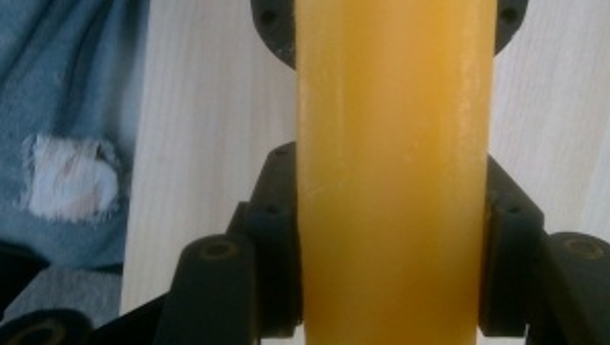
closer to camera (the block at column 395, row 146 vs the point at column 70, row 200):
the block at column 395, row 146
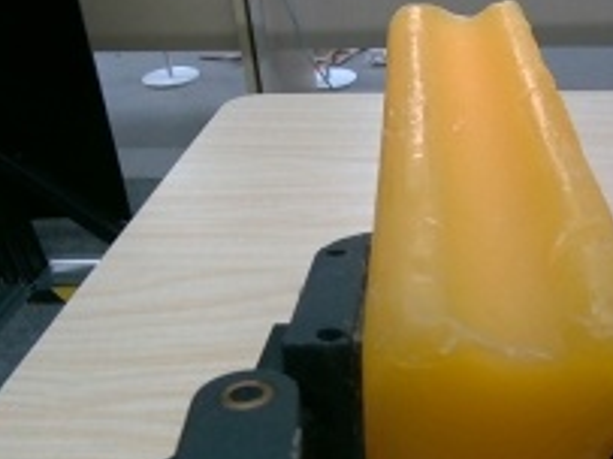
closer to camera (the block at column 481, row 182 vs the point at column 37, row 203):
the block at column 481, row 182
